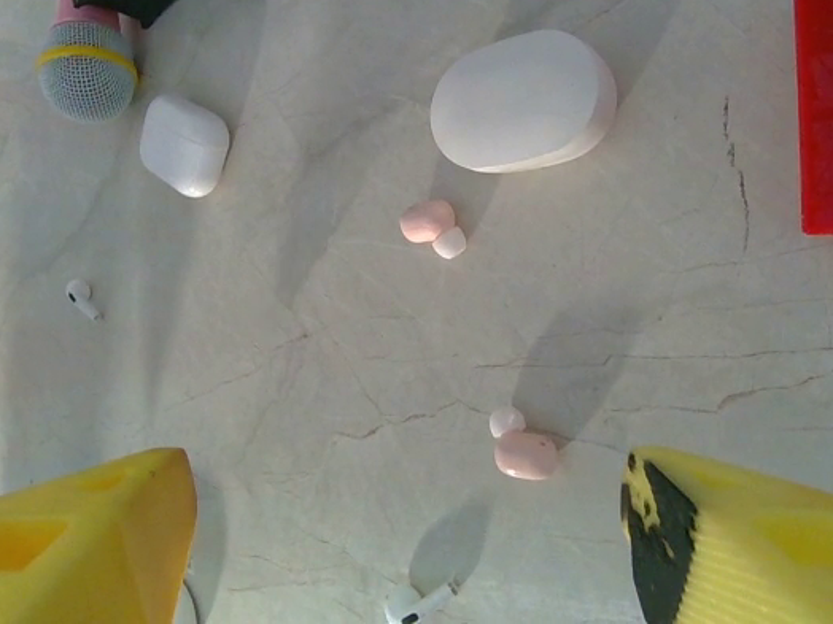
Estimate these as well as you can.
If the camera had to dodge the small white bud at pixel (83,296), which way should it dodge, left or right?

right

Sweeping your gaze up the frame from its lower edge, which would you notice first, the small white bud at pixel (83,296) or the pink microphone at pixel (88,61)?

the small white bud

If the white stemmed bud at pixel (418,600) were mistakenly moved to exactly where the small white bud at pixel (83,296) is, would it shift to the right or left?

left

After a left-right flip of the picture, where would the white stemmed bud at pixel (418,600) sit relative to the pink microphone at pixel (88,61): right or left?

left

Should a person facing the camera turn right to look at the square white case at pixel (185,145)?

yes

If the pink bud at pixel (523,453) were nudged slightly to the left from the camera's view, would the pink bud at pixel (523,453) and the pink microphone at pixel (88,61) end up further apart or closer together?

closer together

